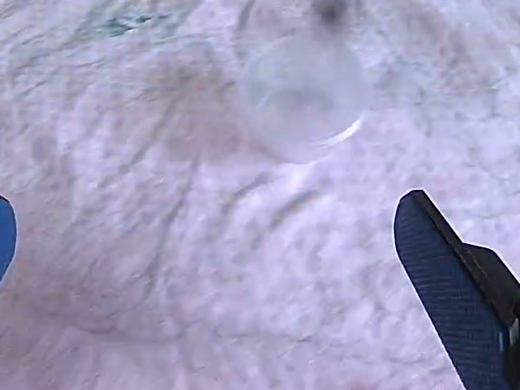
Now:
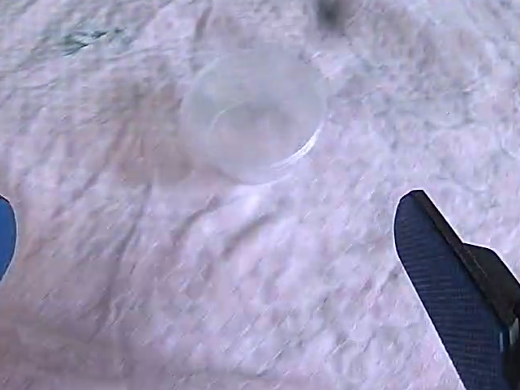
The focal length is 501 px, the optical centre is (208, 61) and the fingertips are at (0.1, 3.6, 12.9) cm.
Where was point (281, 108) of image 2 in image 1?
[324, 95]
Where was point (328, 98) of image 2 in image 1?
[367, 88]
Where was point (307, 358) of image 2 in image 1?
[347, 326]
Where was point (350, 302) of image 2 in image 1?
[386, 276]
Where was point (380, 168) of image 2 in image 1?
[415, 153]
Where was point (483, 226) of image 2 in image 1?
[507, 211]
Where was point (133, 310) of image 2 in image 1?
[181, 277]
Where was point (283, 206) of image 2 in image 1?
[325, 184]
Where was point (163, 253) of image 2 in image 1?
[211, 224]
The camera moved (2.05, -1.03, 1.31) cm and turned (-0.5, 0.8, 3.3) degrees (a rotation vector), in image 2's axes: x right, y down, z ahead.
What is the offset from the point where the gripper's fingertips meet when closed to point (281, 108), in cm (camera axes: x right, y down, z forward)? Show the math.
Match in image 1: (324, 95)
Lens distortion: small
Without the rotation = (324, 95) rotated by (0.5, -0.8, -3.3) degrees = (318, 84)
Parallax in x = 318 - 281 = 37 px
Pixels from centre = 318 - 208 = 110 px
Depth = (focal length * move right - pixels from centre * move ahead) / parallax = (501 * 2.05 - 110 * 1.31) / 37 = (1027.05 - 144.1) / 37 = 882.95 / 37 = 23.9 cm
Right of the camera = (x - centre x) * depth / focal length = (281 - 208) * 23.9 / 501 = 3.5 cm
Down from the camera = (y - centre y) * depth / focal length = (108 - 61) * 23.9 / 501 = 2.2 cm
From the fingertips = (right, down, depth) - fingertips = (3.5, 2.2, 23.9) - (0.1, 3.6, 12.9) = (3.4, -1.4, 11.0) cm
If I closed now, would that point be between the fingertips? no
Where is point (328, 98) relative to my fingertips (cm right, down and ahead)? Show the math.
Match in image 1: (367, 88)
Lens distortion: too large to triangulate
Estimated depth ≈ 23.0 cm
Right of the camera ≈ 5.7 cm
Down from the camera ≈ 1.7 cm
From the fingertips = (right, down, depth) - fingertips = (5.7, 1.7, 23.0) - (0.1, 3.6, 12.9) = (5.6, -1.9, 10.1) cm
If I closed now, would that point be between the fingertips? no
